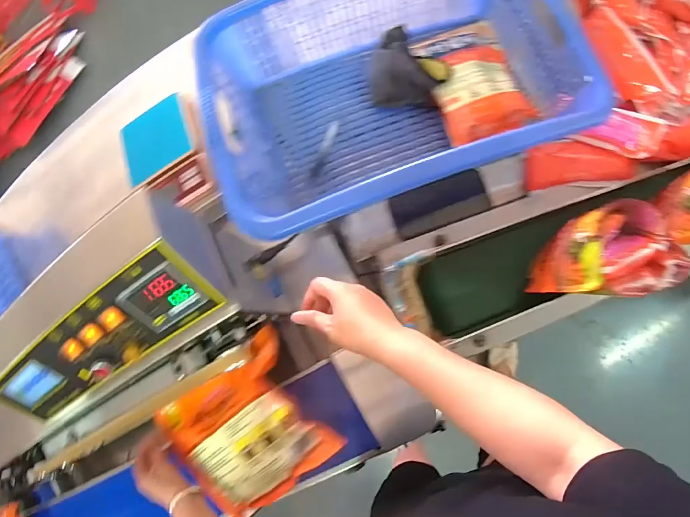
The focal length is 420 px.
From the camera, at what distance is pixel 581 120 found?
0.490m

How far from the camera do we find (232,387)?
1.716 ft

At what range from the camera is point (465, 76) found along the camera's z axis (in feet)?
2.168

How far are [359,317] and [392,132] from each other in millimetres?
402

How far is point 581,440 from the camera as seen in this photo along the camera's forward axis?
28.1 centimetres

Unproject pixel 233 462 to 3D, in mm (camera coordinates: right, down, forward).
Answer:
(-154, 257, 488)

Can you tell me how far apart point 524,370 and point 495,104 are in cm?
95.8

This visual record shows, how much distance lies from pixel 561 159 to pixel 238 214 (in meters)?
0.529

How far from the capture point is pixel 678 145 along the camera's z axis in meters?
0.541

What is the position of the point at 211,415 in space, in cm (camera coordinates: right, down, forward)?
(-18.6, 20.5, 51.9)

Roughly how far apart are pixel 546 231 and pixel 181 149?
2.136 feet

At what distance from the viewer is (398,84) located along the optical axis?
2.238ft

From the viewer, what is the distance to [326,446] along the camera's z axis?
19.62 inches

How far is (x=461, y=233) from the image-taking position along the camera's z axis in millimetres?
642

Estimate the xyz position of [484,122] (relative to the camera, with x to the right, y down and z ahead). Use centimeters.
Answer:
(22.2, -22.8, 64.1)

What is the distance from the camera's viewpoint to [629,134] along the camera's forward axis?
57.3cm
